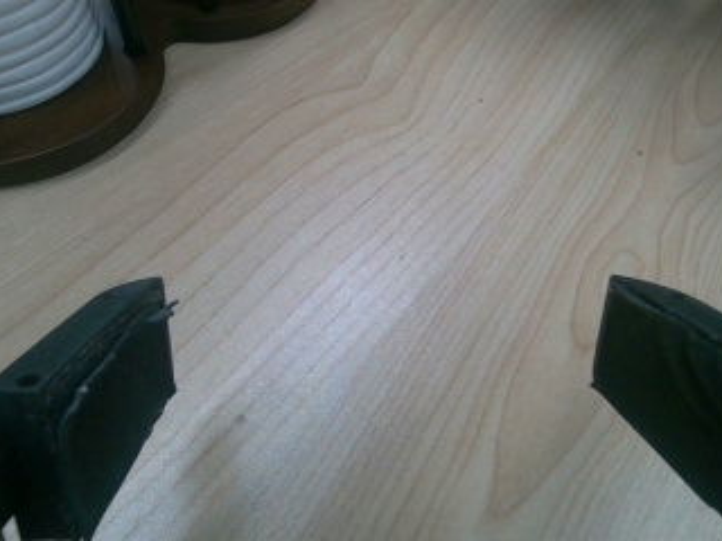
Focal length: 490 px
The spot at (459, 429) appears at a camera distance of 13 cm.
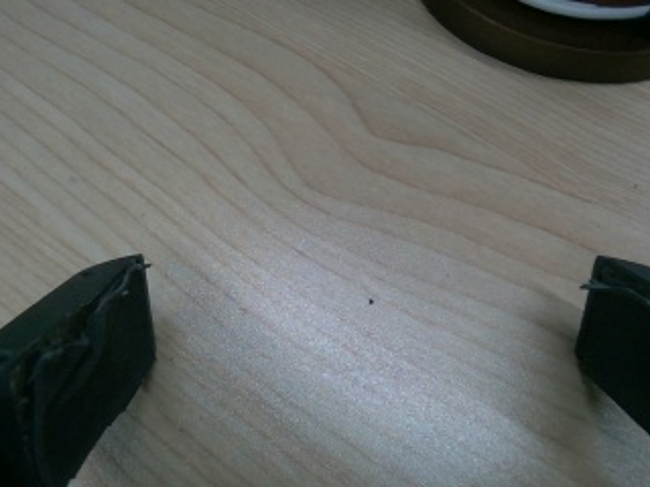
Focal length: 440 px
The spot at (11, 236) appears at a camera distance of 11 cm.
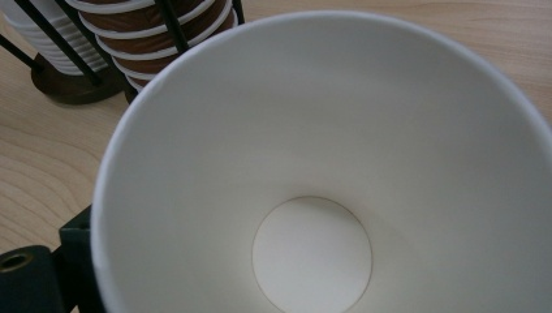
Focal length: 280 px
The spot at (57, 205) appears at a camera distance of 19 cm.
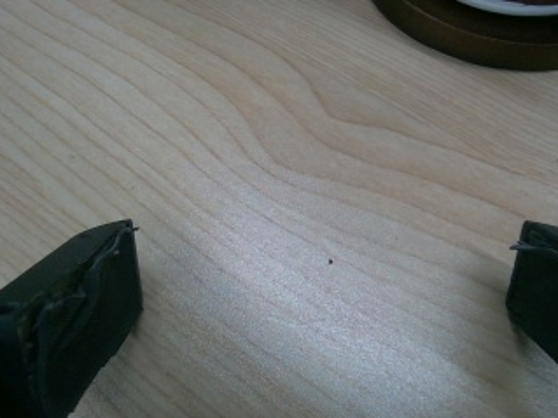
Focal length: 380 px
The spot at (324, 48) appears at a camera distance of 14 cm.
